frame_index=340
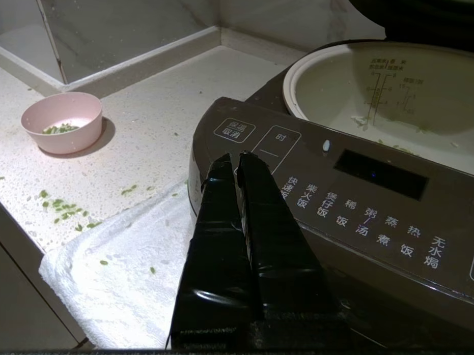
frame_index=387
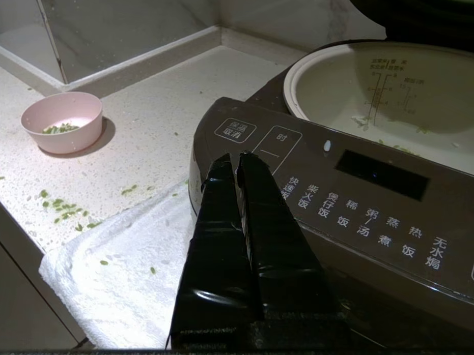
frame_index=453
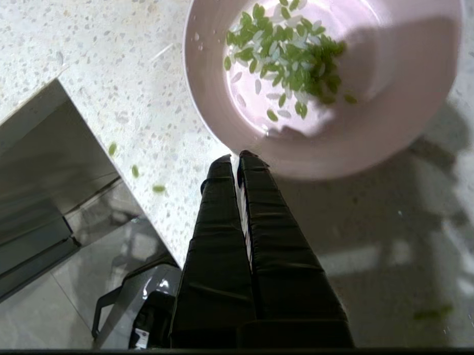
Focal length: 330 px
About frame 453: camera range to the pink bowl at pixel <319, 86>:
18.4cm
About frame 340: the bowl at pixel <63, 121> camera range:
53.2cm
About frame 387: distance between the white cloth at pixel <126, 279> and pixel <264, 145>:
22.6cm
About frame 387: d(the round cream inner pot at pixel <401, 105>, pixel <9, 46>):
72.2cm
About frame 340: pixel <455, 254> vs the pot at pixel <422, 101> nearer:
Pixel <455, 254>
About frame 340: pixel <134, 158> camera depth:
48.2cm
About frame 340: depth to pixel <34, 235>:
37.1cm
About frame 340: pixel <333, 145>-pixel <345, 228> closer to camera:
Pixel <345, 228>
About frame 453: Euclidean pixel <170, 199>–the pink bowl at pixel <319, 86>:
11.3cm
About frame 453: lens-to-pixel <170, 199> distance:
20.9cm
